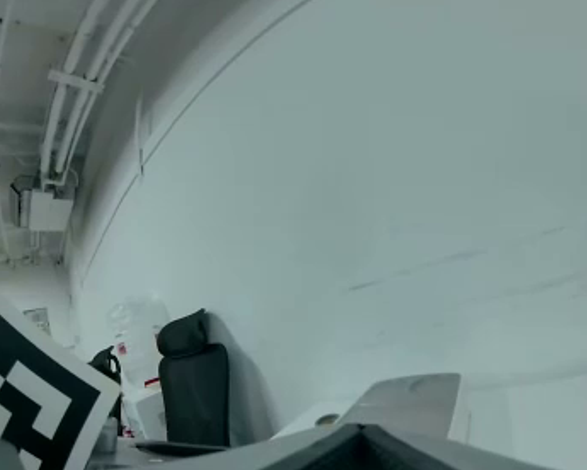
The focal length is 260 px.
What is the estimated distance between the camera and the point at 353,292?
0.652 m

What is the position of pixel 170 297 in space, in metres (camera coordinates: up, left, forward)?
(-0.295, 0.645, 1.313)

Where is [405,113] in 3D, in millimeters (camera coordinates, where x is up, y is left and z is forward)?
(327, -270, 616)

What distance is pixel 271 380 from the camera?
2.695ft

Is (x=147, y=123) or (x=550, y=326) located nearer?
(x=550, y=326)

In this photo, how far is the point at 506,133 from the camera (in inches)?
17.81

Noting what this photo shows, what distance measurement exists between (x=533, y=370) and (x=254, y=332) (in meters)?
0.852

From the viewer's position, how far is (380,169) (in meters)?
0.643

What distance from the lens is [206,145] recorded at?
3.889ft

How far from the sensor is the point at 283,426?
30.69 inches

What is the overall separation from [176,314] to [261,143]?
913 millimetres

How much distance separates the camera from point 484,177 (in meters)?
0.475

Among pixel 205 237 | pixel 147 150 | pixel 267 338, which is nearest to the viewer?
pixel 267 338

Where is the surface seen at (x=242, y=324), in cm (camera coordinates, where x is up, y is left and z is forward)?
(-32.0, 19.8, 92.8)

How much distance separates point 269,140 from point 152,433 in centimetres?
136.4

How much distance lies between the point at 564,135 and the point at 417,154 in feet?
1.133

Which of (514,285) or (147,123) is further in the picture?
(147,123)

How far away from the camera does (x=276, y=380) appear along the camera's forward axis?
0.806 metres

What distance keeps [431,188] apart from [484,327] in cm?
34.8

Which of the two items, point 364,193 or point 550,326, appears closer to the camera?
point 550,326

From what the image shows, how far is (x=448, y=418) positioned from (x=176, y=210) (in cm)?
138.0

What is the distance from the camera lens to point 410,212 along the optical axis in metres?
0.577

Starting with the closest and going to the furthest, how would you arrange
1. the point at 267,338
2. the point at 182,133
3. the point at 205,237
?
the point at 267,338
the point at 205,237
the point at 182,133
